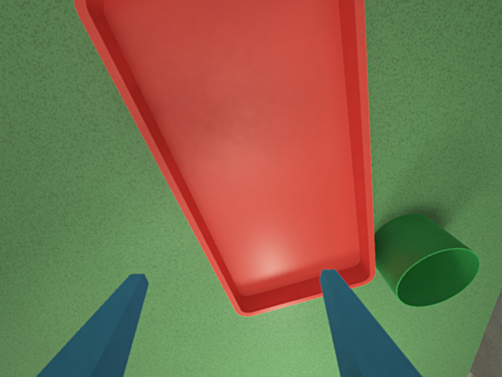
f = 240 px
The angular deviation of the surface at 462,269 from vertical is 1°.
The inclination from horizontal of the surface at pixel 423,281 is 89°.
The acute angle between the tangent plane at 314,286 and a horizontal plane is 90°.
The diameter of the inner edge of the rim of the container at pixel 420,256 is 10 centimetres.
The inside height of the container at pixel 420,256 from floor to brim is 6 centimetres.
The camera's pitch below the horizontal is 61°.
